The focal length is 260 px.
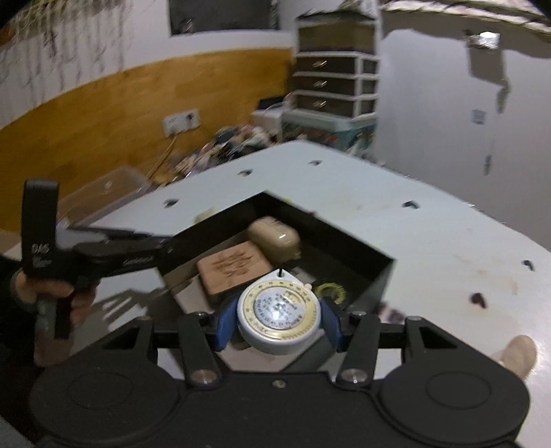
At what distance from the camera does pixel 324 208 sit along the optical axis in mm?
427

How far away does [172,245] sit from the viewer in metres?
0.26

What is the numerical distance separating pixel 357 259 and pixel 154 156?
104.6cm

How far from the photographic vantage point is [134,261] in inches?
7.55

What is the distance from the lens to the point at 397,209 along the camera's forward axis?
418mm

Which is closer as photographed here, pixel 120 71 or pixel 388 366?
pixel 388 366

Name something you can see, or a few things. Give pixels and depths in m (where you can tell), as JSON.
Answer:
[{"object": "round white tape measure", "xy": [277, 315], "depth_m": 0.118}, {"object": "box", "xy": [379, 272]}]

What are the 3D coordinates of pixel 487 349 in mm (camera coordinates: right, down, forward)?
(232, 123, 197)

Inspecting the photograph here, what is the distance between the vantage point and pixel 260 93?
1.19m

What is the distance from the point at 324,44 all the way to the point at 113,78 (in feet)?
2.88

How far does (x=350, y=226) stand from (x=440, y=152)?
2.708 ft

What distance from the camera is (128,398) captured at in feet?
0.14

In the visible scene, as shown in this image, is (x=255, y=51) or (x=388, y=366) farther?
(x=255, y=51)

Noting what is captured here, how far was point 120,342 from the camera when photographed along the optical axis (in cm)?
7.0

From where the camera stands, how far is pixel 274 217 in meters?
0.34

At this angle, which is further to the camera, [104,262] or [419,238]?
[419,238]

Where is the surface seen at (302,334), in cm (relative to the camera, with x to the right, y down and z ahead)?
(1.0, 4.3, 11.1)

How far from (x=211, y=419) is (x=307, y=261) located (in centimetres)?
27.9
